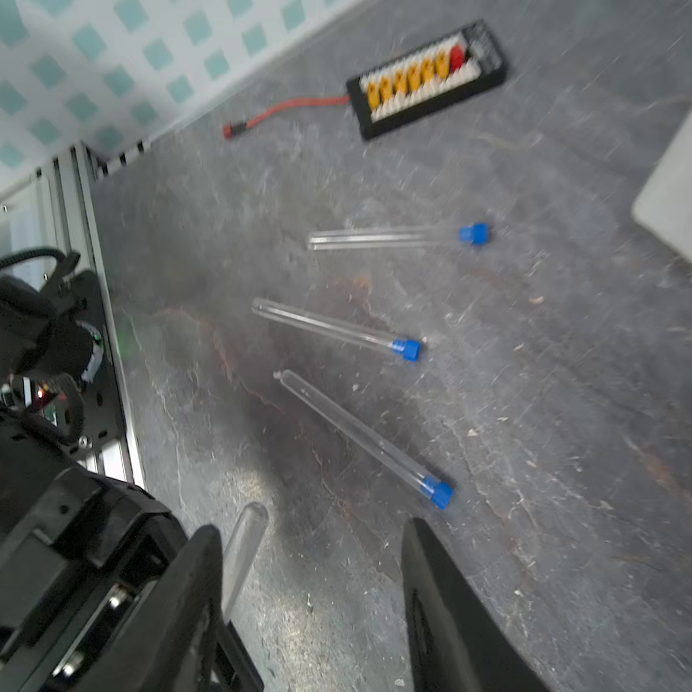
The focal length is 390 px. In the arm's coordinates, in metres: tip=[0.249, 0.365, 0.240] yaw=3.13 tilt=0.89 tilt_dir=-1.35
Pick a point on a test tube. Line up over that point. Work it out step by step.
Test tube: pixel (398, 462)
Going straight down, the gripper lands at: (386, 525)
Error right in the picture ~ 0.014 m
Error up in the picture ~ 0.041 m
Picture right, in the arm's axes = (cos(yaw), sin(yaw)) = (cos(3.13), sin(3.13)) = (-1.000, 0.012)
Picture up, in the arm's axes = (-sin(yaw), cos(yaw)) = (-0.012, -1.000)
Move = error right * picture right + error up * picture up = 0.014 * (-1.000, 0.012) + 0.041 * (-0.012, -1.000) = (-0.014, -0.041) m
New position = tip + move = (0.249, 0.365) + (-0.014, -0.041) = (0.235, 0.324) m
Distance to move = sqrt((-0.014)**2 + (-0.041)**2) = 0.043 m
Lined up already (within 0.02 m)? 0.043 >= 0.02, so no
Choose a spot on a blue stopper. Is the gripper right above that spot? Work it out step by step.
Blue stopper: pixel (406, 347)
Going straight down, the gripper lands at: (386, 525)
Error right in the picture ~ 0.026 m
Error up in the picture ~ 0.125 m
Picture right, in the arm's axes = (cos(yaw), sin(yaw)) = (cos(3.13), sin(3.13)) = (-1.000, 0.012)
Picture up, in the arm's axes = (-sin(yaw), cos(yaw)) = (-0.012, -1.000)
Move = error right * picture right + error up * picture up = 0.026 * (-1.000, 0.012) + 0.125 * (-0.012, -1.000) = (-0.028, -0.125) m
New position = tip + move = (0.249, 0.365) + (-0.028, -0.125) = (0.221, 0.240) m
Distance to move = sqrt((-0.028)**2 + (-0.125)**2) = 0.128 m
Lined up (within 0.02 m)? 0.128 >= 0.02, so no
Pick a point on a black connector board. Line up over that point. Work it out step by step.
Black connector board: pixel (456, 66)
Going straight down, the gripper lands at: (386, 525)
Error right in the picture ~ 0.097 m
Error up in the picture ~ 0.384 m
Picture right, in the arm's axes = (cos(yaw), sin(yaw)) = (cos(3.13), sin(3.13)) = (-1.000, 0.012)
Picture up, in the arm's axes = (-sin(yaw), cos(yaw)) = (-0.012, -1.000)
Move = error right * picture right + error up * picture up = 0.097 * (-1.000, 0.012) + 0.384 * (-0.012, -1.000) = (-0.102, -0.383) m
New position = tip + move = (0.249, 0.365) + (-0.102, -0.383) = (0.147, -0.018) m
Distance to move = sqrt((-0.102)**2 + (-0.383)**2) = 0.396 m
Lined up already (within 0.02 m)? 0.396 >= 0.02, so no
